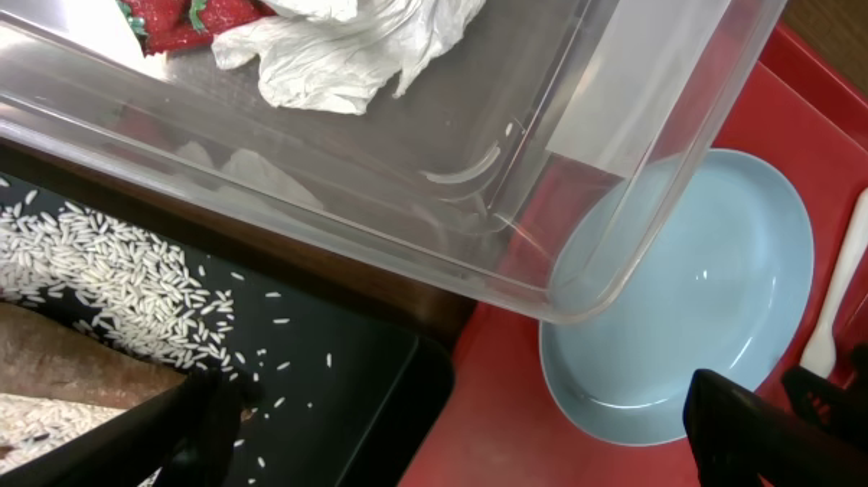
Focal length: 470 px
lateral correction for the pale blue plate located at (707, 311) = Right
the white spoon fingertip range = 14.0 inches
range to the pale blue plate = 11.8 inches
